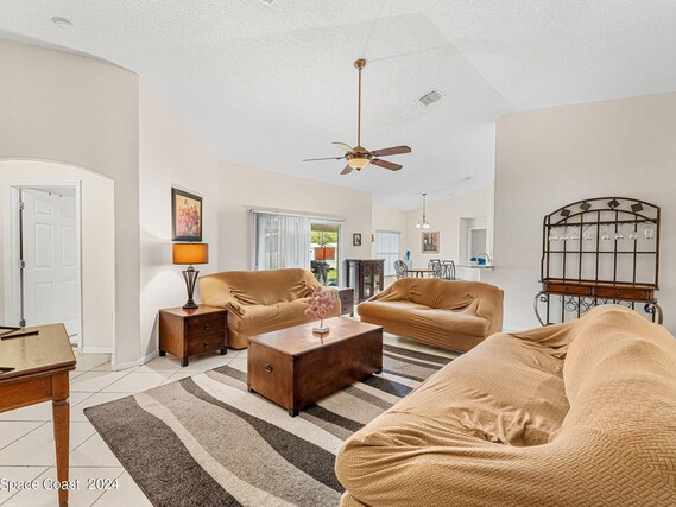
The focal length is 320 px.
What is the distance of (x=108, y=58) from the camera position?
9.60 feet

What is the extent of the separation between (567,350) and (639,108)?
3623 mm

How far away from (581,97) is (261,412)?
513cm

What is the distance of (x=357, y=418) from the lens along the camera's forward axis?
237 cm

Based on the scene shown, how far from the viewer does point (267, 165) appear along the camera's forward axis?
563 centimetres

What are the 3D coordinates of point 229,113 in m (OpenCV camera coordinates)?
(-1.35, -1.74, 3.94)

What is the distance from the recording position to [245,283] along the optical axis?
4604 mm

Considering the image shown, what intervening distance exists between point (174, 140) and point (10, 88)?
143 centimetres

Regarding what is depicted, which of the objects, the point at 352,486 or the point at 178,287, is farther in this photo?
the point at 178,287

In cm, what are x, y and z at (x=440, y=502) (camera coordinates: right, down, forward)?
(27, 67, 86)

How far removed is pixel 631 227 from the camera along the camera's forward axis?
4.10m

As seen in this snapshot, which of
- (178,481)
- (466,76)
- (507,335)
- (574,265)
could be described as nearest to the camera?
(178,481)

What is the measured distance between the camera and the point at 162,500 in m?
1.57

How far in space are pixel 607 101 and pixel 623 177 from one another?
0.98m

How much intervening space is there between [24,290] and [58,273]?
0.38 meters

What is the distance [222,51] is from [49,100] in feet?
5.36

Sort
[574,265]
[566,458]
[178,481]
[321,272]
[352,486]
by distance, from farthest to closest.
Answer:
[321,272] > [574,265] > [178,481] > [352,486] > [566,458]

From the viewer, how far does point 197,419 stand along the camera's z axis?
231 cm

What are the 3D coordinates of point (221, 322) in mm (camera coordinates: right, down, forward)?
(-1363, 803, 3703)

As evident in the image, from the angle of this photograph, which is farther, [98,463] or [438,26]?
[438,26]

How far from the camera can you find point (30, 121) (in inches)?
109

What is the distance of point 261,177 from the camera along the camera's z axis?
5.71 m

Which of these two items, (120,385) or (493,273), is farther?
(493,273)
